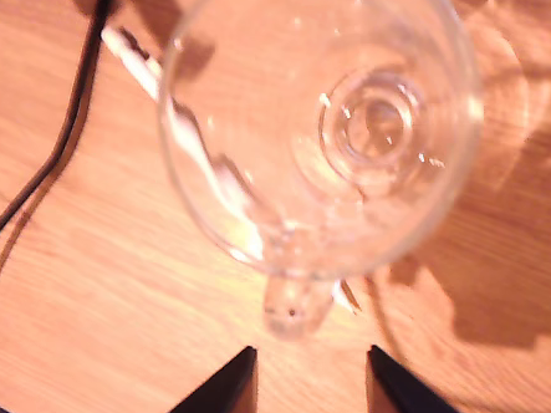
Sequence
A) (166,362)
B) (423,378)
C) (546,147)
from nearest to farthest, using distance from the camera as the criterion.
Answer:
1. (546,147)
2. (423,378)
3. (166,362)

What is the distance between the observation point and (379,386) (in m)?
0.109

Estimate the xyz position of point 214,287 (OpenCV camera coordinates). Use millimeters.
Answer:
(-26, 35, 244)

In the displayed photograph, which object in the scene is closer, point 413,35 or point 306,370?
point 413,35

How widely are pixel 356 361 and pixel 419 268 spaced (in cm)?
4.7

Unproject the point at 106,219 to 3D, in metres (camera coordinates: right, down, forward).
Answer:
(-0.075, 0.006, 0.256)

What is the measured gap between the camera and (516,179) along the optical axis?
202 mm

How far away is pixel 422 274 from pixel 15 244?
18.8 centimetres

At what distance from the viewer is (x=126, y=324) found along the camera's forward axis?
0.850 ft

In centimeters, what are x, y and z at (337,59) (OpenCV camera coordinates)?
(2.4, -5.5, 21.6)

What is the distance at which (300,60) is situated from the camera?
0.720ft

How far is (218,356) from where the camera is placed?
0.247 meters

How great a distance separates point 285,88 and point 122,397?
160 millimetres

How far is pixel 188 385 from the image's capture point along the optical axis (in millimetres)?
253

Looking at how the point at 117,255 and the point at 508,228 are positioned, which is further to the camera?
the point at 117,255

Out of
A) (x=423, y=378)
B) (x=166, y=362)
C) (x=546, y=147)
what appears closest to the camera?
(x=546, y=147)

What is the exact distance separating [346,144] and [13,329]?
0.185m

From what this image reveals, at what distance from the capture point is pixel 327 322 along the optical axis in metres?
0.230

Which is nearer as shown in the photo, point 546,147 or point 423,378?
point 546,147

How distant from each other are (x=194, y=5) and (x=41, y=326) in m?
0.164

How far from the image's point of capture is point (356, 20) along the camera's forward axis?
0.697 ft

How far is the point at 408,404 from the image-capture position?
97 mm

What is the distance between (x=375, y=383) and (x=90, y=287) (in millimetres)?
183
